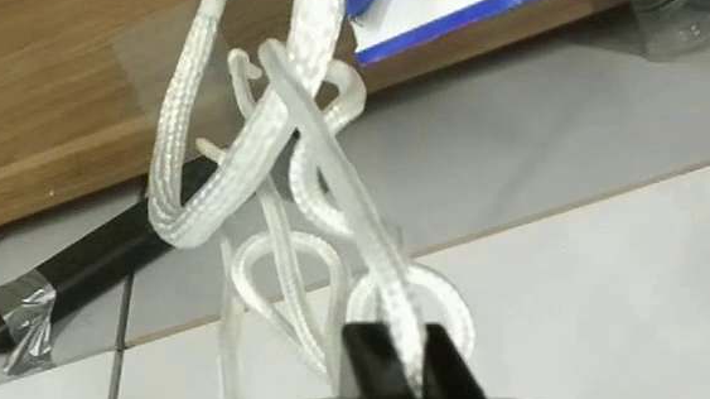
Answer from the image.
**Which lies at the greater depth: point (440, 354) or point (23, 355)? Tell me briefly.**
point (23, 355)

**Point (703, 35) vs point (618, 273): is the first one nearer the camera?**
no

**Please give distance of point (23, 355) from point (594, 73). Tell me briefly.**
Straight line: 525 mm.

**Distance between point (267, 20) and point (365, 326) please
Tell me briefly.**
671 mm

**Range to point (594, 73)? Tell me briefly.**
I'd say 821 mm.

